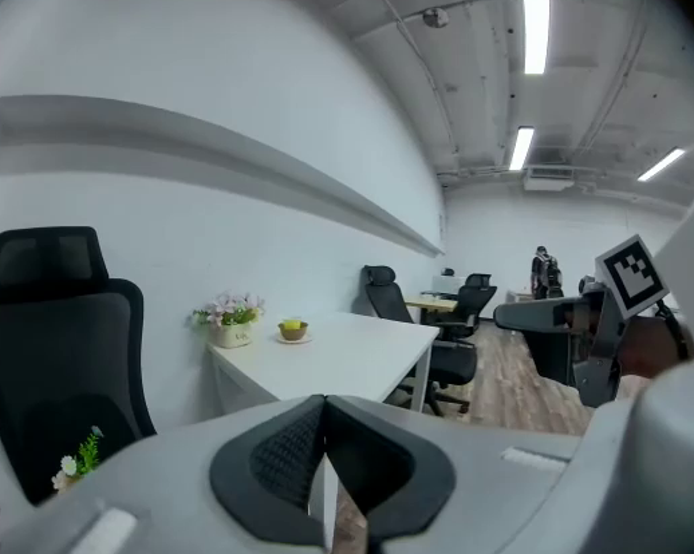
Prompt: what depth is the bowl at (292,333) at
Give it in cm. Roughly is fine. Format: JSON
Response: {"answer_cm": 67}

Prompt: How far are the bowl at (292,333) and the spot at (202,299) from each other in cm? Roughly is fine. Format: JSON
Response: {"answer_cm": 34}

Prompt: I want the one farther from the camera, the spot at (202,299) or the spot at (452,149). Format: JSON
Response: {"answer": "spot at (452,149)"}

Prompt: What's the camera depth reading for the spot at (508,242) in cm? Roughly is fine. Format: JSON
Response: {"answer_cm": 379}

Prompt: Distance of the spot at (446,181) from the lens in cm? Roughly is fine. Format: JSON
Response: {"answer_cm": 416}

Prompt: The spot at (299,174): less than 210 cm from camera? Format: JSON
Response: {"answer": true}

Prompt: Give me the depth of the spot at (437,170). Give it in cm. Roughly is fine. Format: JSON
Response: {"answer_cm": 384}

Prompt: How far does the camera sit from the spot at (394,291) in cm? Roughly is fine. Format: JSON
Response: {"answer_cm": 161}

